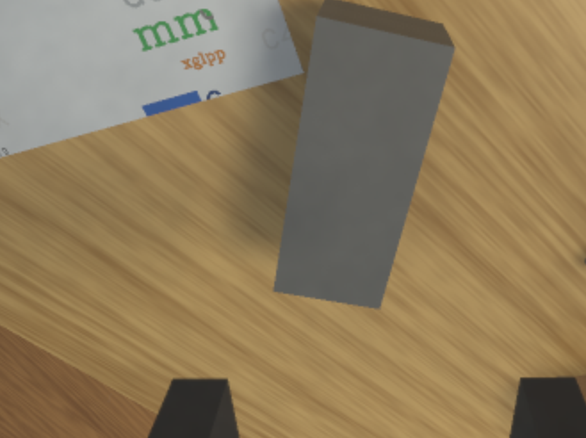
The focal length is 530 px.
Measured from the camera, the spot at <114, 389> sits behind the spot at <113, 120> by 97 millimetres.
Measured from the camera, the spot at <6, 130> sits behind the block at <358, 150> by 63 millimetres.
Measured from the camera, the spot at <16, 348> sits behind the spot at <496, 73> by 126 millimetres.
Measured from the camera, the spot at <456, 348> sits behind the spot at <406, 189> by 93 millimetres.
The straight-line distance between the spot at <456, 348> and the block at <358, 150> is 157 millimetres.
